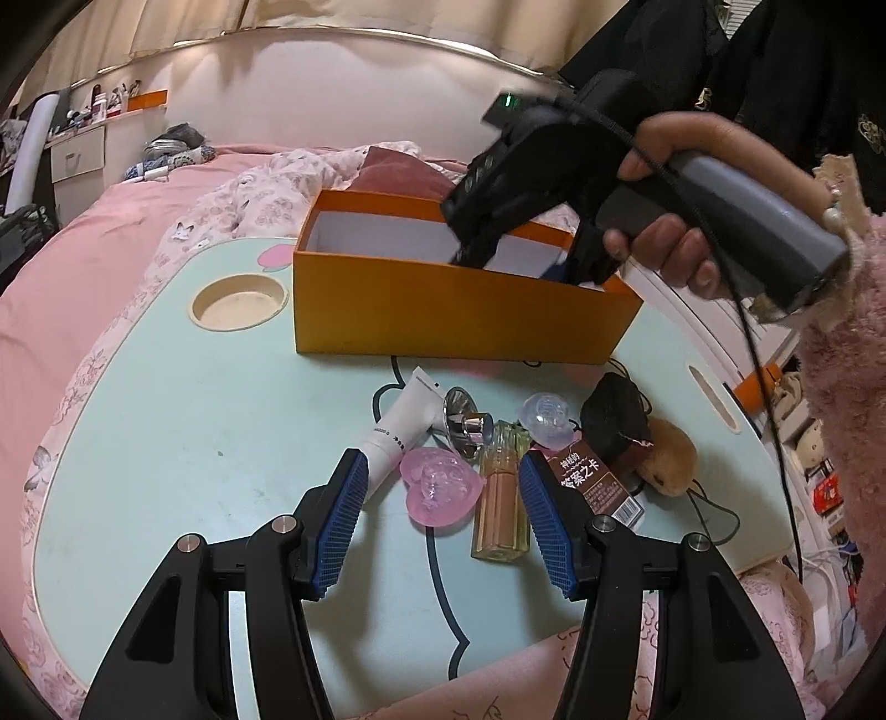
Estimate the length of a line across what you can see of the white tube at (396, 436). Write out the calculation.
True size ≈ 1.9 cm
Opposite edges: (378, 422), (412, 448)
Size in pixels = √((412 - 378)² + (448 - 422)²) = 43 px
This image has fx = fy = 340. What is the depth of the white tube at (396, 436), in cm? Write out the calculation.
Distance = focal length · true size / size in pixels = 340 · 1.9 / 43 = 15.0 cm
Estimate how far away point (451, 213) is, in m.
0.16
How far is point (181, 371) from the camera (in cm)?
15.5
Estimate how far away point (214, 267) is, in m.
0.23
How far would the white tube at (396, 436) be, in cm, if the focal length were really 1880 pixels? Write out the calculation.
Distance = focal length · true size / size in pixels = 1880 · 1.9 / 43 = 83.1 cm
